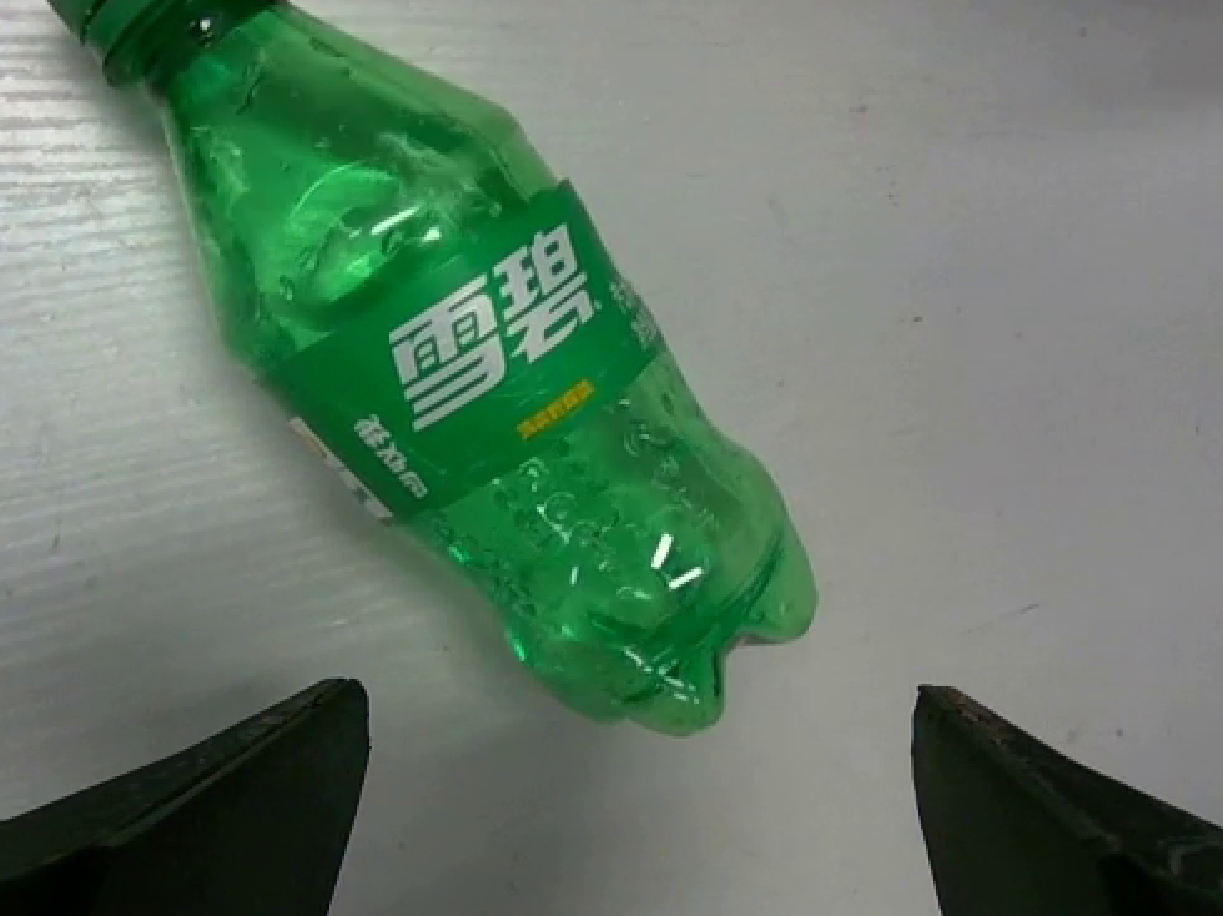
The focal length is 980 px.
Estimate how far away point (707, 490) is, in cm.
17.2
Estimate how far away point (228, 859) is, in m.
0.105
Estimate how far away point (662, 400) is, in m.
0.166
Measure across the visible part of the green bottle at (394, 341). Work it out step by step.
True span ≈ 5.8 cm
Edge pixels: (292, 423), (576, 198)
Span in the image = sqrt((576 - 292)^2 + (423 - 198)^2) = 362 px
